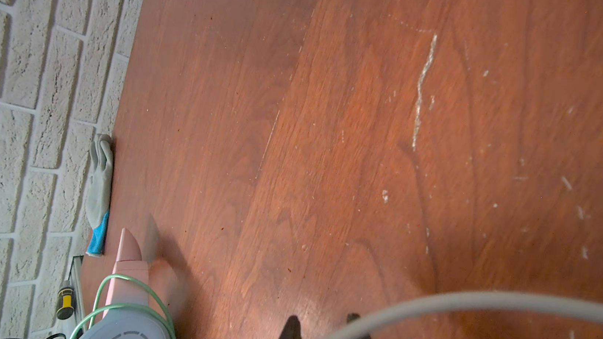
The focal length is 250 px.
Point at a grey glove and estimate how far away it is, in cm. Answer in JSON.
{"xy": [100, 149], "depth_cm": 49.0}
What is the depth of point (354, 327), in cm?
9.3
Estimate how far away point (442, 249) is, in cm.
10.7
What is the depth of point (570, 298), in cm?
8.2
